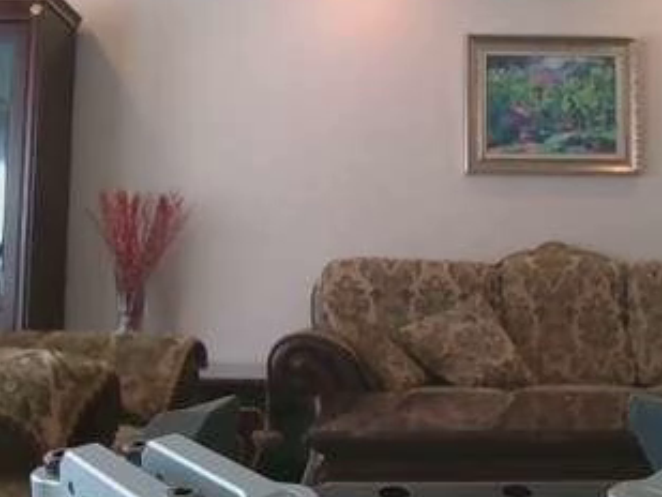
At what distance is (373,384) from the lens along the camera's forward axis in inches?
117.43

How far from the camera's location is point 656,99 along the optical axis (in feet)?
12.61

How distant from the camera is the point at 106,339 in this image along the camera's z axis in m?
2.43

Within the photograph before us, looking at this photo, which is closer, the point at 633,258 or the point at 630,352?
the point at 630,352

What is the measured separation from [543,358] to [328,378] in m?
1.02

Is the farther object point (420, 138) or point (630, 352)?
point (420, 138)

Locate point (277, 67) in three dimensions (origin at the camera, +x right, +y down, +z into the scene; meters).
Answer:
(-0.243, -0.847, 3.957)

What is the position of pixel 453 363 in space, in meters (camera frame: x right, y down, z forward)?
(0.467, 0.433, 3.190)

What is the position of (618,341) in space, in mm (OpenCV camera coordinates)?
(1195, 388, 3442)

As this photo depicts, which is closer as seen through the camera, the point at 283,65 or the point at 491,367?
the point at 491,367

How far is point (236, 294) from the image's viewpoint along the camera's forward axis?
388.0 cm

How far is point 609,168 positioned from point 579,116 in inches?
10.91

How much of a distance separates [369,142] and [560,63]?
968 millimetres

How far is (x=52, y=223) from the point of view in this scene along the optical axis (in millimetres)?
3761

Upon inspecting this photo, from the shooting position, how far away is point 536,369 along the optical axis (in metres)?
3.42

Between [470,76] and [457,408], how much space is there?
2.23 metres

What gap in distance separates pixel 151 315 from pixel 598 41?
2420 mm

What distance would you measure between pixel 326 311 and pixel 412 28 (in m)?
1.42

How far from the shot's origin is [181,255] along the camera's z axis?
12.826 feet

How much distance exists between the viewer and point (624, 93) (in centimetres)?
383.6

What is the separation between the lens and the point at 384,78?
12.874 feet
